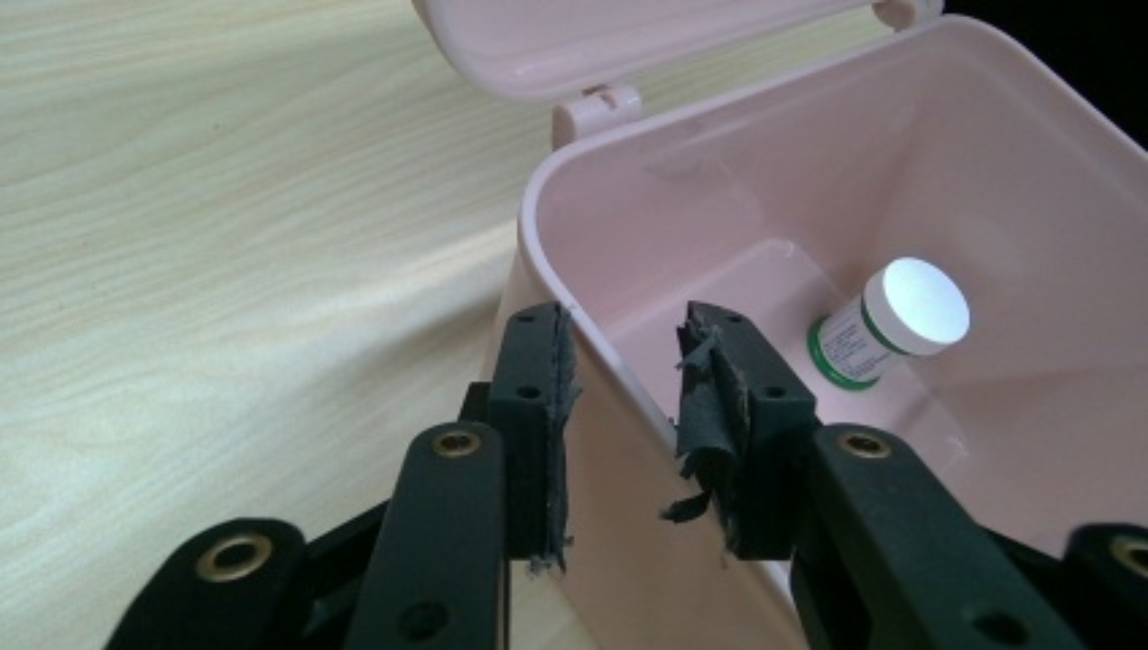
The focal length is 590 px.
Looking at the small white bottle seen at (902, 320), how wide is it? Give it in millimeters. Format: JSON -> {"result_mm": 35}
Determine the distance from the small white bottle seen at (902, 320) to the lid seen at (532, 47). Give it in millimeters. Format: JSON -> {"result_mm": 184}
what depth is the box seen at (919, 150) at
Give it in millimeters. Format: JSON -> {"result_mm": 246}
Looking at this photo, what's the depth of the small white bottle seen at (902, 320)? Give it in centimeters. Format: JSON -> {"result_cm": 23.1}
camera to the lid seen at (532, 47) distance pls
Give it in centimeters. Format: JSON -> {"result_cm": 12.6}
